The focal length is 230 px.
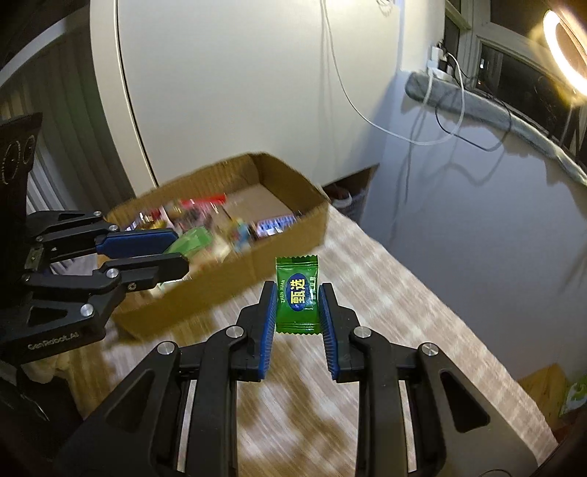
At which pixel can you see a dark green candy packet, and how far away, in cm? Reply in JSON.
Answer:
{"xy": [298, 293], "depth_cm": 12.1}

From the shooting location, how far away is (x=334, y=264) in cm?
25.7

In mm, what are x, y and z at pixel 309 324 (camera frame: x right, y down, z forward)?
(8, 49, 114)

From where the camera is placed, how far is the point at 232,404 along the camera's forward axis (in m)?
0.05

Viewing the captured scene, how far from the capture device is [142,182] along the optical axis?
29.8 cm

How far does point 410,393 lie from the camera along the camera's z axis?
0.186ft

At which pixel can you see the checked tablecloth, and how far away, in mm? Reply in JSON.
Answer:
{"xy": [385, 312], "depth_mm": 213}

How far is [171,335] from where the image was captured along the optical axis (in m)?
0.19

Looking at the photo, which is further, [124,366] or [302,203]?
[302,203]

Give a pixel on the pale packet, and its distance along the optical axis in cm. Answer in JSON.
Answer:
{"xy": [219, 247], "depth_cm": 22.6}

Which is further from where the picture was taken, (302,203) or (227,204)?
(227,204)

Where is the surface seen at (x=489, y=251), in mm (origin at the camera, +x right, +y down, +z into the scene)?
(536, 53, 452)

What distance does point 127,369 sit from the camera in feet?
0.51

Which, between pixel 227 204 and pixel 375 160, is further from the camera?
pixel 375 160

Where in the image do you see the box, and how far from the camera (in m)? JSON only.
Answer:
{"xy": [286, 176], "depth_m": 0.300}

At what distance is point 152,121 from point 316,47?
321 mm

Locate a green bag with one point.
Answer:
(576,397)

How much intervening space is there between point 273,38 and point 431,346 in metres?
0.43

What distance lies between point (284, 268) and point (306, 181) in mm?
159

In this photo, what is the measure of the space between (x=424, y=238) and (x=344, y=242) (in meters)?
0.52

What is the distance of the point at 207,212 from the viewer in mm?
224

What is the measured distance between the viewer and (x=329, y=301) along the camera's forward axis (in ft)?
0.33
